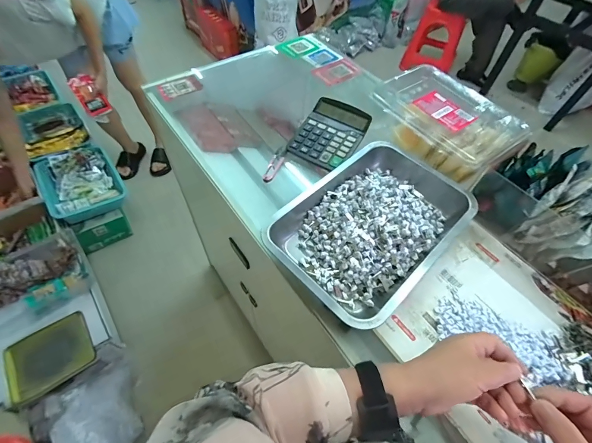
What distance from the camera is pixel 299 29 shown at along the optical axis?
87.27 inches

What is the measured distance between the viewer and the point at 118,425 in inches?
41.57

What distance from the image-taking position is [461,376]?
29.5cm

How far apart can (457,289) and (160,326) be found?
129.9 centimetres

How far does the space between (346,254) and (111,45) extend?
4.302 ft

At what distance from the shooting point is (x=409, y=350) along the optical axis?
0.402 metres

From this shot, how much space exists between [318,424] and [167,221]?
149.0 centimetres

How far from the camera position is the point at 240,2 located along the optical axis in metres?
2.027

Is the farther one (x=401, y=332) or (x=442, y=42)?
(x=442, y=42)

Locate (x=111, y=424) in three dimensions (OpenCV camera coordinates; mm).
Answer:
(-631, 695, 1049)

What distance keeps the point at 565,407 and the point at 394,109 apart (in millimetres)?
469

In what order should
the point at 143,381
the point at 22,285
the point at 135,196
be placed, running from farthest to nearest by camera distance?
the point at 135,196, the point at 143,381, the point at 22,285

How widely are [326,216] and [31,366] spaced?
1162mm

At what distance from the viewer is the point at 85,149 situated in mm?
1416

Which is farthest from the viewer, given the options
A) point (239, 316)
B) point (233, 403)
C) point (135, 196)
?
point (135, 196)

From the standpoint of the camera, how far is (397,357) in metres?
0.397

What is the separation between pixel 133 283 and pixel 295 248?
1.200 meters

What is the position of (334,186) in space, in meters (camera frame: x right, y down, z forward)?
(0.065, -0.059, 0.519)

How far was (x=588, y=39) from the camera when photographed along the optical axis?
1901mm

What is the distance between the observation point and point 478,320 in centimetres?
41.8

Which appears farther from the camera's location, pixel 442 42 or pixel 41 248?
pixel 442 42

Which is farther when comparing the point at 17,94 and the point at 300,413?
the point at 17,94

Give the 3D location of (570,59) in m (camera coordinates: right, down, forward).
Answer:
(1.780, -1.052, 1.995)
